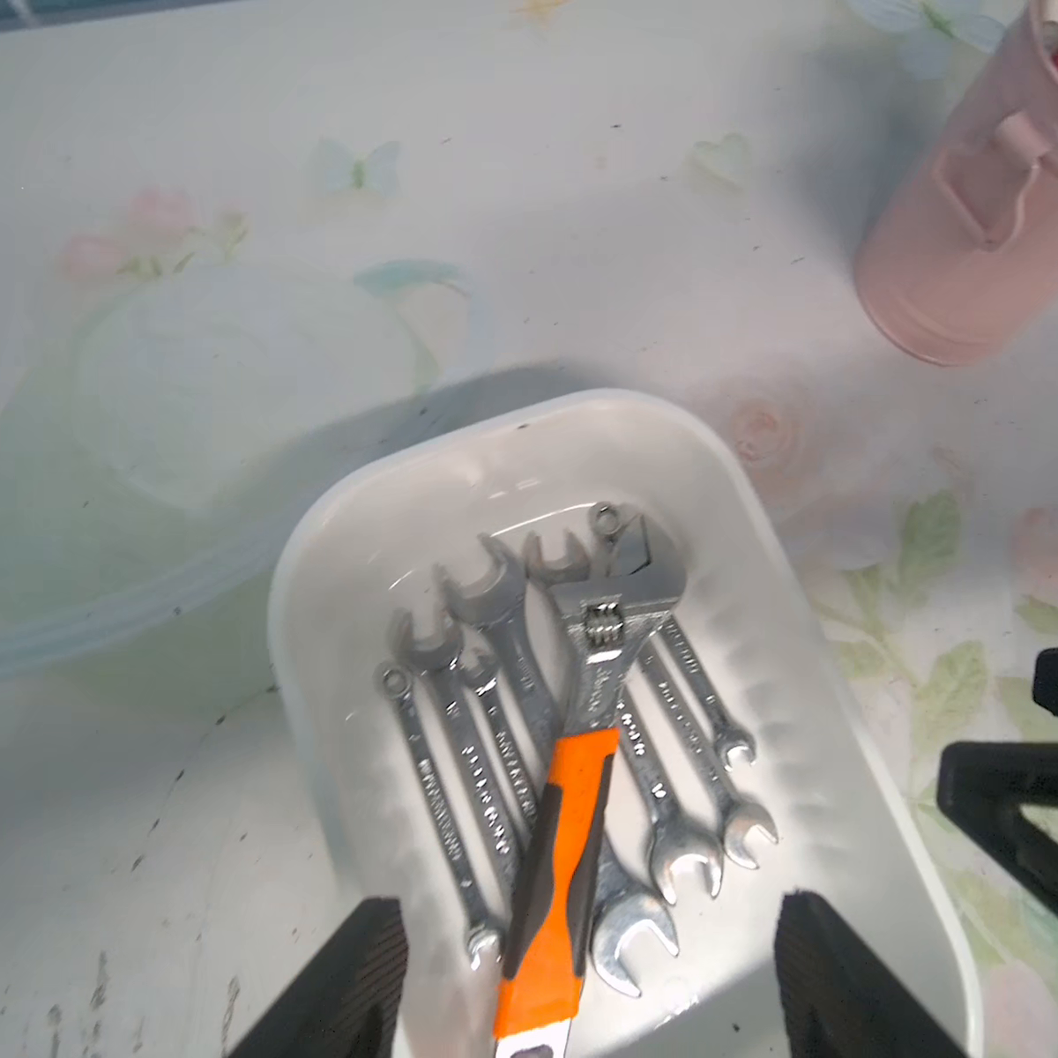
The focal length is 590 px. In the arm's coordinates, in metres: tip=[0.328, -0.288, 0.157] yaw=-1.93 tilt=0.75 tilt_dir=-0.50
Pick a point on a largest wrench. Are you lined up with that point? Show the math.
Largest wrench: at (616, 607)
Spot straight below the gripper: (541, 810)
Offset right in the image ≈ 0.031 m
Offset up in the image ≈ 0.075 m
Image right, in the arm's axes = (cos(yaw), sin(yaw)) = (cos(-1.93), sin(-1.93)) = (-0.352, -0.936)
Image up, in the arm's axes = (-sin(yaw), cos(yaw)) = (0.936, -0.352)
Move = offset right * image right + offset up * image up = 0.031 * (-0.352, -0.936) + 0.075 * (0.936, -0.352) = (0.059, -0.055) m
Target = tip + move = (0.328, -0.288) + (0.059, -0.055) = (0.387, -0.343) m
Length of the move = sqrt(0.059^2 + (-0.055)^2) = 0.081 m
Lined up (within 0.02 m)? 0.081 >= 0.02, so no
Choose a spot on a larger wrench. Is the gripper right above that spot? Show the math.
Larger wrench: at (628, 905)
Spot straight below the gripper: (541, 810)
Offset right in the image ≈ 0.035 m
Offset up in the image ≈ -0.034 m
Image right, in the arm's axes = (cos(yaw), sin(yaw)) = (cos(-1.93), sin(-1.93)) = (-0.352, -0.936)
Image up, in the arm's axes = (-sin(yaw), cos(yaw)) = (0.936, -0.352)
Move = offset right * image right + offset up * image up = 0.035 * (-0.352, -0.936) + (-0.034) * (0.936, -0.352) = (-0.044, -0.021) m
Target = tip + move = (0.328, -0.288) + (-0.044, -0.021) = (0.284, -0.309) m
Length of the move = sqrt((-0.044)^2 + (-0.021)^2) = 0.049 m
Lined up (within 0.02 m)? 0.049 >= 0.02, so no
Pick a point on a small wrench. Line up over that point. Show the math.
Small wrench: at (434, 655)
Spot straight below the gripper: (541, 810)
Offset right in the image ≈ -0.044 m
Offset up in the image ≈ 0.054 m
Image right, in the arm's axes = (cos(yaw), sin(yaw)) = (cos(-1.93), sin(-1.93)) = (-0.352, -0.936)
Image up, in the arm's axes = (-sin(yaw), cos(yaw)) = (0.936, -0.352)
Move = offset right * image right + offset up * image up = -0.044 * (-0.352, -0.936) + 0.054 * (0.936, -0.352) = (0.066, 0.022) m
Target = tip + move = (0.328, -0.288) + (0.066, 0.022) = (0.394, -0.266) m
Length of the move = sqrt(0.066^2 + 0.022^2) = 0.070 m
Lined up to begin with (within 0.02 m)? 0.070 >= 0.02, so no
